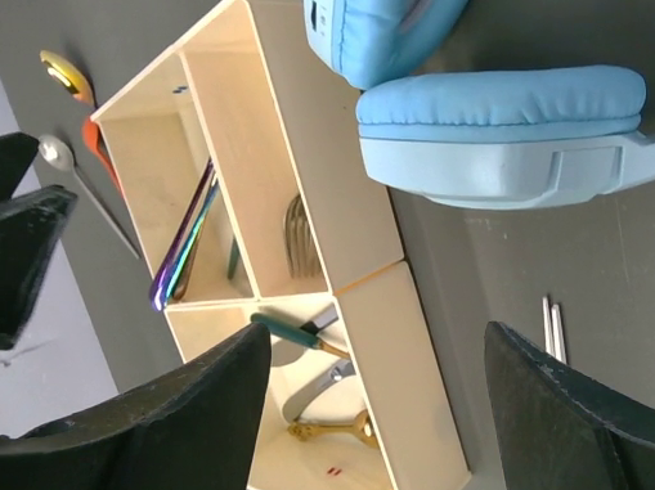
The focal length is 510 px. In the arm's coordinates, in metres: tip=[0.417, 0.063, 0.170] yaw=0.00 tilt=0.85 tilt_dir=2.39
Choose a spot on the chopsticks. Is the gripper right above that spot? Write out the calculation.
Chopsticks: at (551, 331)
Going straight down, the gripper lands at: (566, 229)
Error right in the image ≈ -0.001 m
Error up in the image ≈ -0.060 m
Image right, in the arm's axes = (cos(yaw), sin(yaw)) = (cos(0.00), sin(0.00)) = (1.000, 0.000)
Image up, in the arm's axes = (-sin(yaw), cos(yaw)) = (0.000, 1.000)
Move = error right × image right + error up × image up = -0.001 × (1.000, 0.000) + (-0.060) × (0.000, 1.000) = (-0.001, -0.060) m
Target = tip + move = (0.417, 0.063) + (-0.001, -0.060) = (0.416, 0.003) m
Distance to move = √((-0.001)² + (-0.060)²) = 0.060 m
Lined up (within 0.02 m)? 0.060 ≥ 0.02, so no
